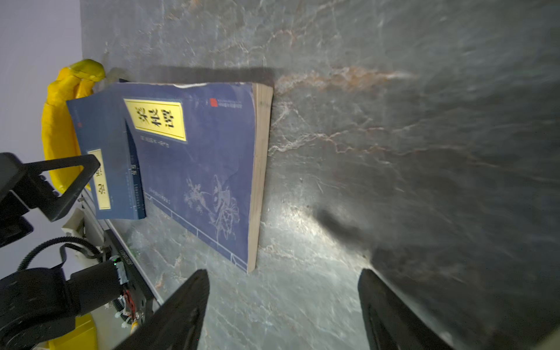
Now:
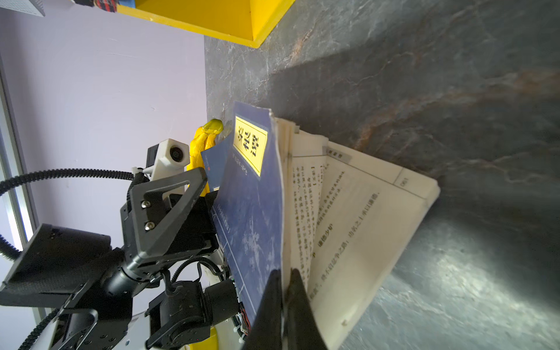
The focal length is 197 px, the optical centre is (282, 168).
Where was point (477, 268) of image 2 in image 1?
[314, 218]
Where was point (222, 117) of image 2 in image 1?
[104, 61]
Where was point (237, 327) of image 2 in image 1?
[120, 312]
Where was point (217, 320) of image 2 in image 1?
[88, 308]
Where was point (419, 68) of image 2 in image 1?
[294, 48]
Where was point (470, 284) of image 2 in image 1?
[309, 231]
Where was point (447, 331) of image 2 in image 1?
[294, 269]
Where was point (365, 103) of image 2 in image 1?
[253, 72]
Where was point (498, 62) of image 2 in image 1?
[340, 56]
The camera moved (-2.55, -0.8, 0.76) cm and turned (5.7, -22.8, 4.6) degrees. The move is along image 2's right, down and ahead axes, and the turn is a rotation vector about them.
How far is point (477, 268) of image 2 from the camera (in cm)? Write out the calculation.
Same point in image 1: (314, 218)
Lens distortion: small, but non-square pixels can throw off triangulation
Depth by eye ≈ 9.5 cm
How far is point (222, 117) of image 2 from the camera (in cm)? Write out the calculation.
Same point in image 1: (104, 61)
Lens distortion: small, but non-square pixels can throw off triangulation
Depth by eye ≈ 42.2 cm
